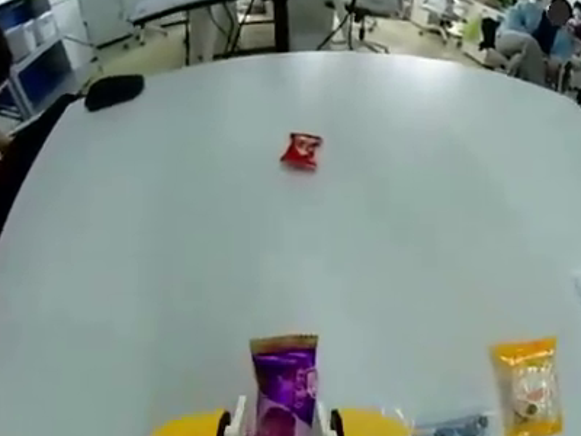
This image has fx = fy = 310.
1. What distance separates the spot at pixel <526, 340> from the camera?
16.1 cm or so.
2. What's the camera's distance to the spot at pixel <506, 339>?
Roughly 16.3 cm.
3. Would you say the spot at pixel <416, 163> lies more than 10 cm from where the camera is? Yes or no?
yes
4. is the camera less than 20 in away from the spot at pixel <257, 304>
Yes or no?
yes
